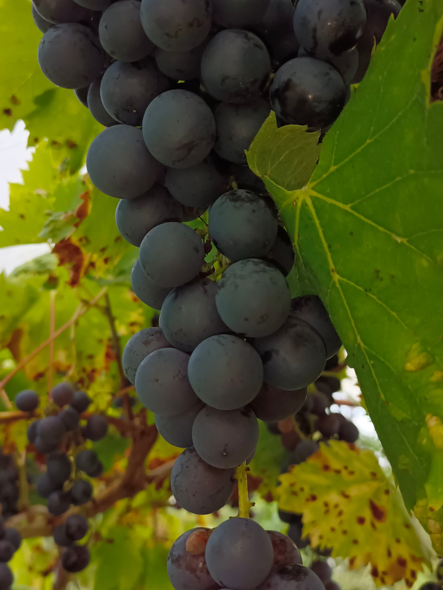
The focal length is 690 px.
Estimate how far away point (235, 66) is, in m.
0.201
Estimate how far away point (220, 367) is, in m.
0.185
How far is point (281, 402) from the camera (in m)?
0.200
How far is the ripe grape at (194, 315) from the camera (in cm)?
20.7
